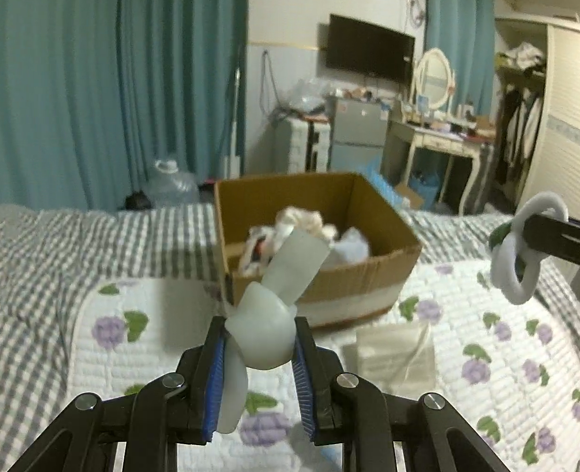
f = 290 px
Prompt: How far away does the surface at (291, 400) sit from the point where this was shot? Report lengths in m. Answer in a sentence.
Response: Along the camera's viewing axis, the surface at (291, 400) is 0.262 meters out.

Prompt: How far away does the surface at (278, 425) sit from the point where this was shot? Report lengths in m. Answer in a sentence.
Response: Along the camera's viewing axis, the surface at (278, 425) is 0.239 meters out.

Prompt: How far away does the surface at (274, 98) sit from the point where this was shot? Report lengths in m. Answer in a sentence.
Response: Along the camera's viewing axis, the surface at (274, 98) is 1.946 meters out.

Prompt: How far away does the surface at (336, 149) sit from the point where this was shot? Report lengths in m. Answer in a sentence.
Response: Along the camera's viewing axis, the surface at (336, 149) is 1.818 meters out.

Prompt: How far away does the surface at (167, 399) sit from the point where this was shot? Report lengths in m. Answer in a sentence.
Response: Along the camera's viewing axis, the surface at (167, 399) is 0.064 meters out.

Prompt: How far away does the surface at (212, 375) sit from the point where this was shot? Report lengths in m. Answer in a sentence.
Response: Along the camera's viewing axis, the surface at (212, 375) is 0.077 meters out.

